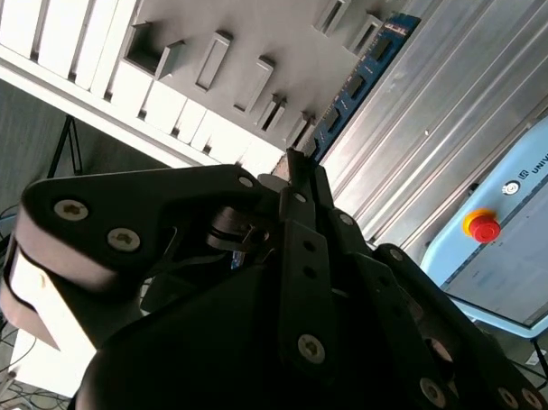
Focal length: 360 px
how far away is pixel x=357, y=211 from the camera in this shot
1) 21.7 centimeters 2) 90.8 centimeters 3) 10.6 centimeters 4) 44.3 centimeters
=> 4
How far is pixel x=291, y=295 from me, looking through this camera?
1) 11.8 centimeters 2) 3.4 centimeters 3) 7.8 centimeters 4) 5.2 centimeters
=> 3
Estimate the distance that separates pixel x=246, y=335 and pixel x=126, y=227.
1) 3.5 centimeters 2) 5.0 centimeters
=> 1
